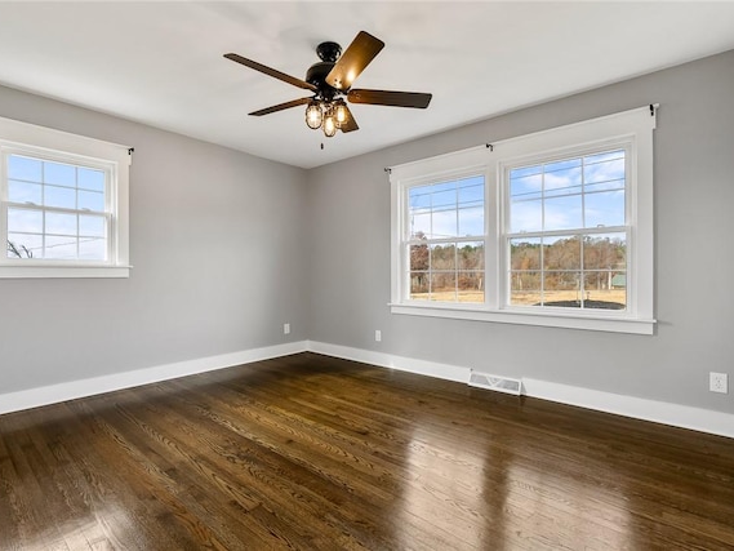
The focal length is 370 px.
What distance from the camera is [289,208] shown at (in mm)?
5279

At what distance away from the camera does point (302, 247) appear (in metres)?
5.46

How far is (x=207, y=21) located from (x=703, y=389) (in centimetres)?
420

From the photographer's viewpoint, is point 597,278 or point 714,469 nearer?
point 714,469

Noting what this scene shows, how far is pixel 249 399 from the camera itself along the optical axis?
336 cm

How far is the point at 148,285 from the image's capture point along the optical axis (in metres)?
3.81

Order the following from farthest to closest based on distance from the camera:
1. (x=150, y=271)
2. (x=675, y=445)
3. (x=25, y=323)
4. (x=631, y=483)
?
(x=150, y=271) > (x=25, y=323) > (x=675, y=445) > (x=631, y=483)

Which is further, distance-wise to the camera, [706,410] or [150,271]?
[150,271]

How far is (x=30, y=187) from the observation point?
3.11 meters

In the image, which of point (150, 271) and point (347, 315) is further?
point (347, 315)

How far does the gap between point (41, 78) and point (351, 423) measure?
3640 millimetres

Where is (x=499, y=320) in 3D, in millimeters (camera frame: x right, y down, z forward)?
(1305, 448, 3729)

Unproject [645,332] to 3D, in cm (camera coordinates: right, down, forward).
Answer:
(216, 44, 298)

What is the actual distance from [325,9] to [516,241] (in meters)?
2.61

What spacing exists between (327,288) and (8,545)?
3.97 m

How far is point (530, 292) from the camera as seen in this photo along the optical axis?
11.9 feet

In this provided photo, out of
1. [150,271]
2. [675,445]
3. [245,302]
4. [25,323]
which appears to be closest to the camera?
[675,445]

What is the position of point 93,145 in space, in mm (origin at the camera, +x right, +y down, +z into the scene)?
(-2585, -1228, 3404)

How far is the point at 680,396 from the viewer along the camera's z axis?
287 centimetres

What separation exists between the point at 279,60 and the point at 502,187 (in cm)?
237

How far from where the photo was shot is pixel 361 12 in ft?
7.18

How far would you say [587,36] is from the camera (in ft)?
8.18

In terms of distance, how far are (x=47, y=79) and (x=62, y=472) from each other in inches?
115
